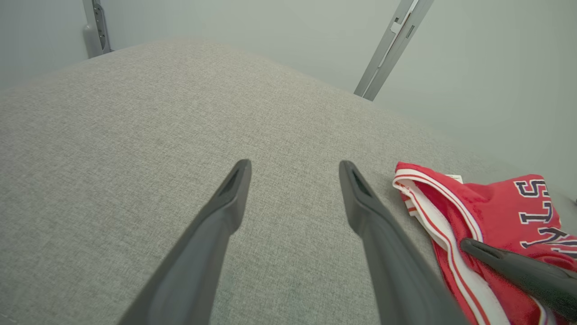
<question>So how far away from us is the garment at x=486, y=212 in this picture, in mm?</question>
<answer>Approx. 219 mm</answer>
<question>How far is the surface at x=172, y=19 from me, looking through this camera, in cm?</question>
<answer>Approx. 76.4 cm</answer>
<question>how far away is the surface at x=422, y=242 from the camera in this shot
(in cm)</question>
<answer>Approx. 20.6 cm</answer>
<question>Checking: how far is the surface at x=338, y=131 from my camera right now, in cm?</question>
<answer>Approx. 30.2 cm</answer>
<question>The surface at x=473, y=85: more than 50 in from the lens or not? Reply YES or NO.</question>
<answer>NO</answer>
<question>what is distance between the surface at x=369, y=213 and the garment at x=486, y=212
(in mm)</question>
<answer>Approx. 231 mm</answer>
